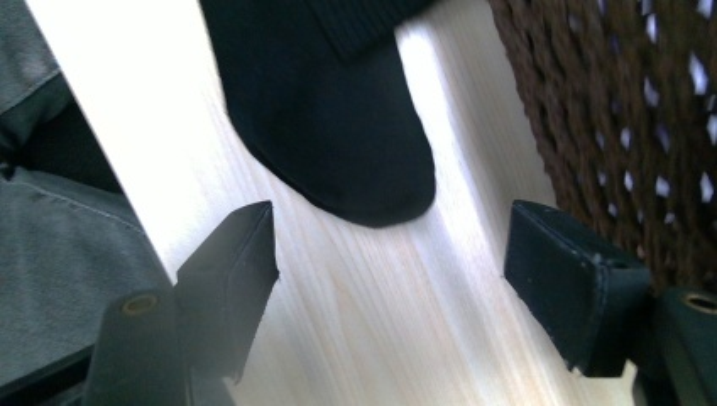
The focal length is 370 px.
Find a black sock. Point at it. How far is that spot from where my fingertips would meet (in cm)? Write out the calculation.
Where the fingertips would meet: at (386, 231), depth ≈ 11.2 cm
Black sock: at (325, 117), depth ≈ 15.2 cm
Ahead = object depth − fingertip depth = 15.2 − 11.2 = 4.0 cm
Right of the fingertips ≈ -2.2 cm
Down from the fingertips ≈ -4.4 cm
Distance = √(ahead² + right² + down²) = √(4.0² + (-2.2)² + (-4.4)²) = 6.3 cm
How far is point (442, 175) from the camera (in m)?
0.158
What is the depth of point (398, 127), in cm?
15.1
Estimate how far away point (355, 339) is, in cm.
17.0
